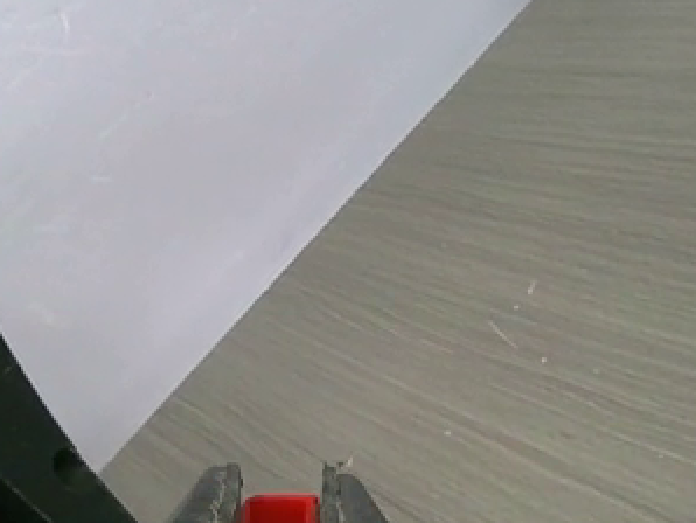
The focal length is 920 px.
<question>quick q: the point at (678, 358) under 40 cm from the cam? (yes/no)</question>
<answer>No</answer>
<question>how much deeper in the frame is the point at (145, 402) than the point at (489, 316)</question>
<answer>From the viewpoint, the point at (145, 402) is farther than the point at (489, 316) by approximately 20.5 cm.</answer>
<question>Please compare the point at (272, 5) and the point at (676, 517) and say which is nearer to the camera.</question>
<answer>The nearer to the camera, of the point at (272, 5) and the point at (676, 517), is the point at (676, 517).</answer>
